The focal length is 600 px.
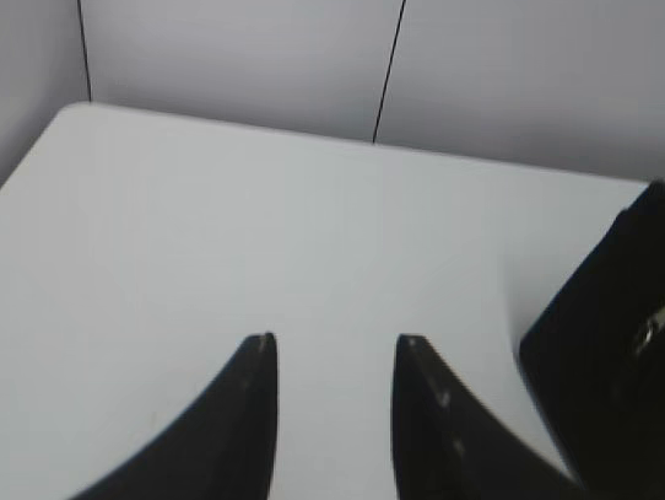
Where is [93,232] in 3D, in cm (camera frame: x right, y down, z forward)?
(-22.8, -1.7, 57.6)

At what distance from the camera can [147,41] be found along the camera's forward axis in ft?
2.43

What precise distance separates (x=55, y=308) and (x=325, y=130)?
1.387ft

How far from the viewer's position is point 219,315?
518 mm

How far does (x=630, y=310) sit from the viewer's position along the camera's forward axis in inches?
14.76

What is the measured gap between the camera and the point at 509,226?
0.66 metres

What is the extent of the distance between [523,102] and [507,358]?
1.196ft

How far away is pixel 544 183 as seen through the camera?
0.73m

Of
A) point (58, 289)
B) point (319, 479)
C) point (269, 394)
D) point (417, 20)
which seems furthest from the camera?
point (417, 20)

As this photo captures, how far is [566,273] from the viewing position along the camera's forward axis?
609 millimetres

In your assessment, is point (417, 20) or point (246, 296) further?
point (417, 20)

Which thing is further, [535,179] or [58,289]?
[535,179]

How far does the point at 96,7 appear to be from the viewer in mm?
725

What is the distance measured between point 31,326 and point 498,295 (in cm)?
40.7

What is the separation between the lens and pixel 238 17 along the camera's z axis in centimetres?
70.6

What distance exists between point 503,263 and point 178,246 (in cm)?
32.2

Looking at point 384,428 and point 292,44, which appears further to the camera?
point 292,44

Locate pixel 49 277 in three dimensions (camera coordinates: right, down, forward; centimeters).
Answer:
(-24.5, 2.3, 52.5)

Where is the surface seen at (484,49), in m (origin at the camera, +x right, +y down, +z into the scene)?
(0.179, -0.236, 0.703)

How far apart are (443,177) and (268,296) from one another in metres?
0.29

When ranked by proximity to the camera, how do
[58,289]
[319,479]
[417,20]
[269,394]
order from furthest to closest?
[417,20], [58,289], [319,479], [269,394]

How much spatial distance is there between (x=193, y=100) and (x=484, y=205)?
40.0cm

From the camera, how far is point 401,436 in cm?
10.9
